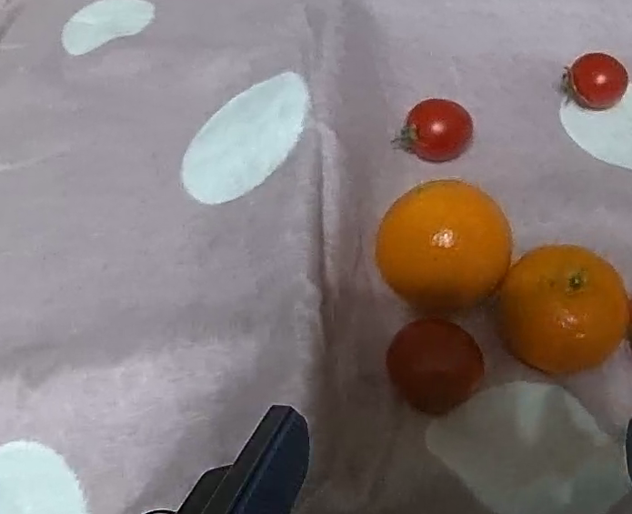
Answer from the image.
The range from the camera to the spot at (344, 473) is 14.5 cm.
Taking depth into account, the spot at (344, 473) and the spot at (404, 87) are 19.1 cm apart.
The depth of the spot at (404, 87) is 26.7 cm.
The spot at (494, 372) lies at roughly 17.8 cm from the camera.
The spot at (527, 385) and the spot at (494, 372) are 1.2 cm apart.
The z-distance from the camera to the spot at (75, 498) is 16.9 cm.
